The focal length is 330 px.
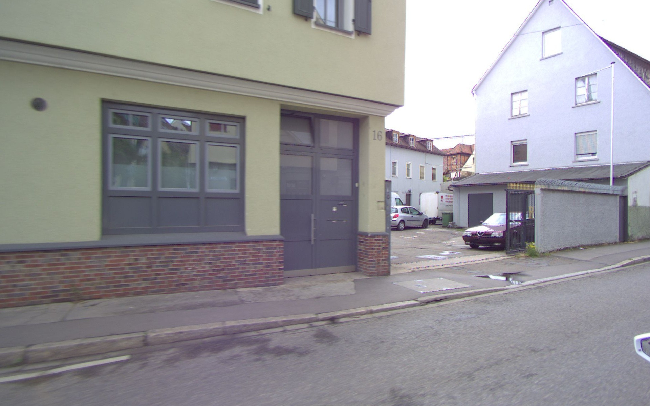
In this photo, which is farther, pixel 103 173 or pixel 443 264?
pixel 443 264

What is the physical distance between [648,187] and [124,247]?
23.5 m

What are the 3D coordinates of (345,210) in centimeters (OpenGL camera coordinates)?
(41, -11, -735)

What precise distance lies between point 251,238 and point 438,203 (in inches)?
849

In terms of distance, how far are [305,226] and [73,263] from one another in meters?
3.83

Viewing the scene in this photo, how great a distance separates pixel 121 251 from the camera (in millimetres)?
5140

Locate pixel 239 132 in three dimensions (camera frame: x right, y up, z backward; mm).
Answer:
(-1601, 1263, -6032)

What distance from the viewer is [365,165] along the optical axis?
7.23 metres

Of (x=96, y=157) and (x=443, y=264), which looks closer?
(x=96, y=157)

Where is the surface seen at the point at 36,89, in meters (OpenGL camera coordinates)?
(-4.12, 1.58, -4.73)

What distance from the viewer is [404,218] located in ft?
69.2

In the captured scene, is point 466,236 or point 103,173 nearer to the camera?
point 103,173

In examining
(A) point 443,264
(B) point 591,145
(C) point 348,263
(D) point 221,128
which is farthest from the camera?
(B) point 591,145

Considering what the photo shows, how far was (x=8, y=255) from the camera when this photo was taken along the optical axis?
4.54 metres

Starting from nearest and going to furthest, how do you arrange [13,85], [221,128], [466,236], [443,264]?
[13,85], [221,128], [443,264], [466,236]

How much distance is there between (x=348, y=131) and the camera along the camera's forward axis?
25.0 ft

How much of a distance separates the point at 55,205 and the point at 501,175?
22.5 metres

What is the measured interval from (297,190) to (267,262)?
1.58m

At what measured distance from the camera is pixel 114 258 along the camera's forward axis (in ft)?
16.6

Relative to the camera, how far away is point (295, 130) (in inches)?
272

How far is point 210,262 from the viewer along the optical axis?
5677mm

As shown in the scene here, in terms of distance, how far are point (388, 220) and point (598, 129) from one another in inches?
753

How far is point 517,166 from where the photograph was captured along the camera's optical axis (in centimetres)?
2263
